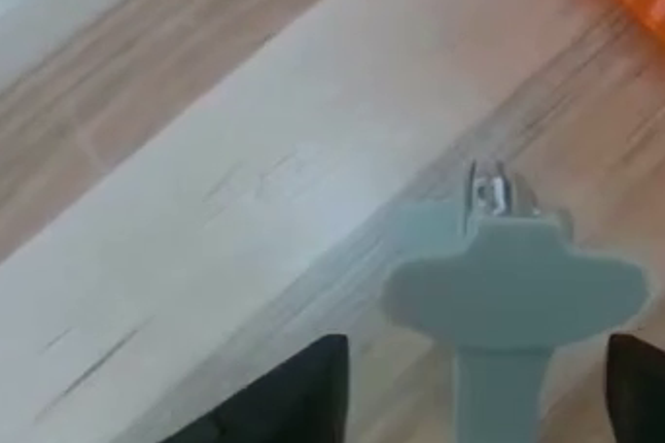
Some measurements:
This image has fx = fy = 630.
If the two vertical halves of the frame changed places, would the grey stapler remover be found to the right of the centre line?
no

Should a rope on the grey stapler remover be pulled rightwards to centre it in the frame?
no

